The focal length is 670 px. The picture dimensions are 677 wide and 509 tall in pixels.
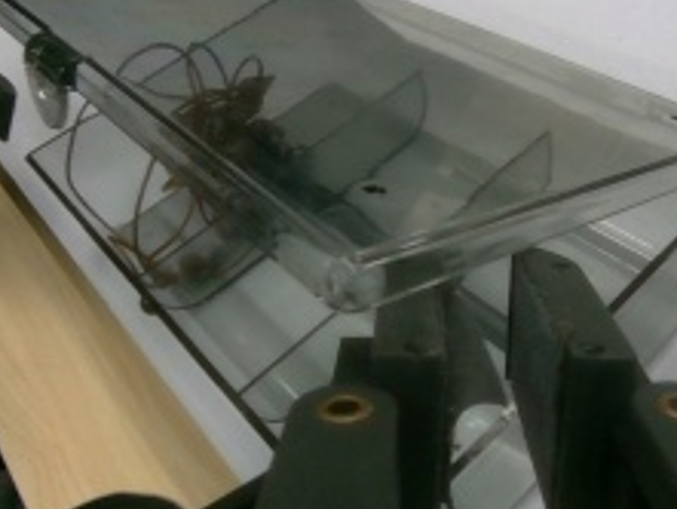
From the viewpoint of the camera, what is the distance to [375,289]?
3.39 inches

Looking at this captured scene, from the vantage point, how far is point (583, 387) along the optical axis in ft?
0.230

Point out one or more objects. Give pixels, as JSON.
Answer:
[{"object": "lid", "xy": [378, 102]}, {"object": "necklace", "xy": [209, 118]}]

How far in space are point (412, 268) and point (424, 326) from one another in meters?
0.010

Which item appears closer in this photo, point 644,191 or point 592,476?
point 592,476

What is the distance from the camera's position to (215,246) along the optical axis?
0.233 meters

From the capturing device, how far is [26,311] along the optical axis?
27.8 cm

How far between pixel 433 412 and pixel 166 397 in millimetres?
170

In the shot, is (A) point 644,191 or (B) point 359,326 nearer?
(A) point 644,191

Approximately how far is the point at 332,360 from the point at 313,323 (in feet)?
0.053

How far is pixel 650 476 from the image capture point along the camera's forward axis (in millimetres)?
60

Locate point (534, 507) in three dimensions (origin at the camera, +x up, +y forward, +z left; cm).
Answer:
(-6.0, 15.4, -4.7)

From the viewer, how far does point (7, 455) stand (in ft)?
0.770

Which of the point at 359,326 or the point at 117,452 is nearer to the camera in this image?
the point at 359,326

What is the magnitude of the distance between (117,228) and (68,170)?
31 millimetres

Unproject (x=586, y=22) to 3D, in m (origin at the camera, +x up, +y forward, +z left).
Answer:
(0.096, 0.266, -0.103)

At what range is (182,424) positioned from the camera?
0.218 metres

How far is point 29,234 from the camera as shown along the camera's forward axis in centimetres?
30.8
